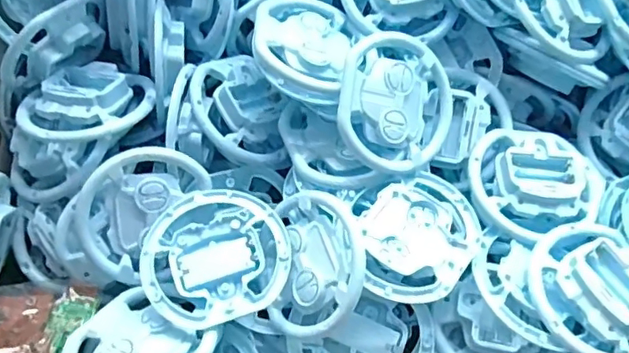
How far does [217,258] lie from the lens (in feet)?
1.371

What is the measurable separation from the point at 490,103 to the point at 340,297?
0.213 meters

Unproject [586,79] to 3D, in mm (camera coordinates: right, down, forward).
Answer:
(221, -79, 460)

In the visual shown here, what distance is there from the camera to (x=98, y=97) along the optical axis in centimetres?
42.1

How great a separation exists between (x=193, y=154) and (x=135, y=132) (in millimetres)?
68

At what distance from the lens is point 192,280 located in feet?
1.332

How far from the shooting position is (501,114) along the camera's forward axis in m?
0.471

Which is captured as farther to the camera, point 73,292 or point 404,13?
point 404,13

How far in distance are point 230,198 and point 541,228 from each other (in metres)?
0.235

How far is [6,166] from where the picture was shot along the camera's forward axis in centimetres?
46.3

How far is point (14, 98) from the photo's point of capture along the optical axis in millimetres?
468

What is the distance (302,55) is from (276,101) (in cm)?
6.5

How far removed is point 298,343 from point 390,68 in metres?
0.215

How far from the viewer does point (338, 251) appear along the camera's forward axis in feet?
1.299

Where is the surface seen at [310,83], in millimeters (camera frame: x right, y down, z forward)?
(-3, -70, 430)

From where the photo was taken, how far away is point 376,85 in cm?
41.8

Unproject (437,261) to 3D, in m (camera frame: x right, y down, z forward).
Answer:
(0.087, 0.060, 0.402)

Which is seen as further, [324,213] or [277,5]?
[277,5]

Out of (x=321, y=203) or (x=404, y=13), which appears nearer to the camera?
(x=321, y=203)

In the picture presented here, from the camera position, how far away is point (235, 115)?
0.449 meters

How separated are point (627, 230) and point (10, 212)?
460 mm
